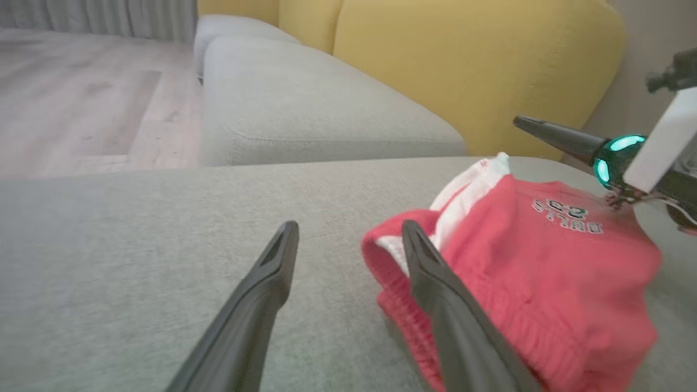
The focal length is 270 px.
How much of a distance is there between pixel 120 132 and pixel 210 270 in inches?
48.10

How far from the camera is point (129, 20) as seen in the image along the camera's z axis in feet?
7.926

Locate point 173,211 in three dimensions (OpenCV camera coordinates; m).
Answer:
(-0.125, 0.003, 0.187)

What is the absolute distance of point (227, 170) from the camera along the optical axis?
0.259 metres

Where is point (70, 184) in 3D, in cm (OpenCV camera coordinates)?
(-21.8, -1.8, 19.9)

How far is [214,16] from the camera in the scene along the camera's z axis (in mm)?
1855

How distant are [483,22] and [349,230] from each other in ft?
2.333

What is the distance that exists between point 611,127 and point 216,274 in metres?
0.956

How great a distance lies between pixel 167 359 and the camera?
4.33 inches

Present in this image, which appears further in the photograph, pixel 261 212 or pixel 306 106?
pixel 306 106

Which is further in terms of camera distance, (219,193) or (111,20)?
(111,20)

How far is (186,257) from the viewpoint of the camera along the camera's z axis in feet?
0.507

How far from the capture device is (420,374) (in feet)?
0.406

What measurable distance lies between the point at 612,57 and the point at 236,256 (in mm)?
872

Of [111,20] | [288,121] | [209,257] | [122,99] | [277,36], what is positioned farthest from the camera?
[111,20]

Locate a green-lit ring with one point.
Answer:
[612, 152]

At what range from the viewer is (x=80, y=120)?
1.022 metres

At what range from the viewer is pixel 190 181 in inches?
8.94
